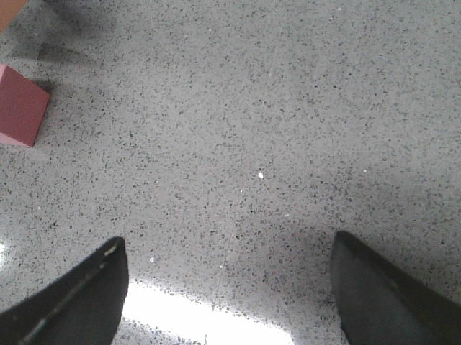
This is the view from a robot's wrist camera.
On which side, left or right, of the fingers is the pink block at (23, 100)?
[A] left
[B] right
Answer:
A
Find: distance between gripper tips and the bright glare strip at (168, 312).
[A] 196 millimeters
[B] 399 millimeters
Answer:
A
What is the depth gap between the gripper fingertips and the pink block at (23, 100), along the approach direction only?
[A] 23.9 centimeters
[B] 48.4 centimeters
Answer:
A
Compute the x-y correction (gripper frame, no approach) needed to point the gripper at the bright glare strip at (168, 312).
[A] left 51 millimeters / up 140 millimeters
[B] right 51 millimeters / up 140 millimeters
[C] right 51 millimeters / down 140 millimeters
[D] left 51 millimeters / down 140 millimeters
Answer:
D
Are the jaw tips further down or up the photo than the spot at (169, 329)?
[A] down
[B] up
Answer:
B
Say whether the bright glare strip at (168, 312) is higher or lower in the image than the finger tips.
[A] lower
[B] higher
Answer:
A
